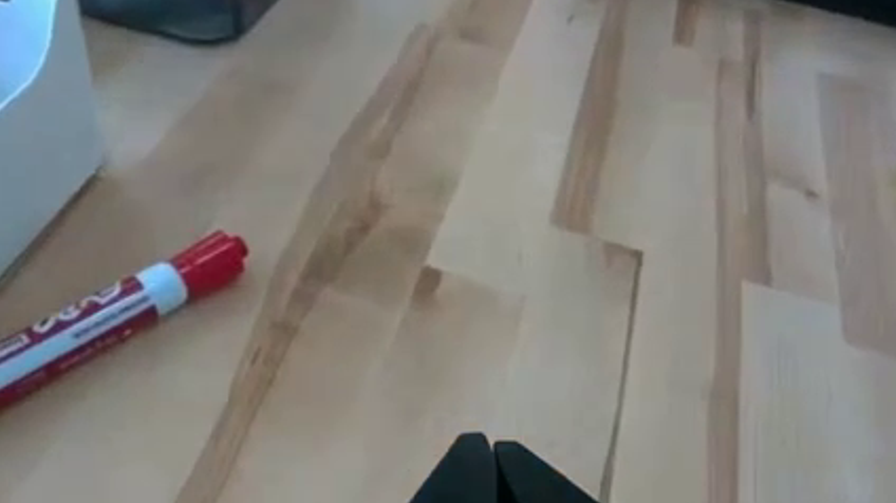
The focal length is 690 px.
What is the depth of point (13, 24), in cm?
25.4
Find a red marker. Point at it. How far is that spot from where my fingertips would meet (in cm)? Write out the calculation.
Where the fingertips would meet: at (500, 468), depth ≈ 11.0 cm
Red marker: at (20, 364), depth ≈ 21.5 cm
Ahead = object depth - fingertip depth = 21.5 - 11.0 = 10.5 cm
Right of the fingertips ≈ -14.2 cm
Down from the fingertips ≈ -1.4 cm
Straight-line distance = sqrt(ahead^2 + right^2 + down^2) = sqrt(10.5^2 + (-14.2)^2 + (-1.4)^2) = 17.7 cm
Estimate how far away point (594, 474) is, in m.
0.231
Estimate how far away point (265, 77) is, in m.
0.339
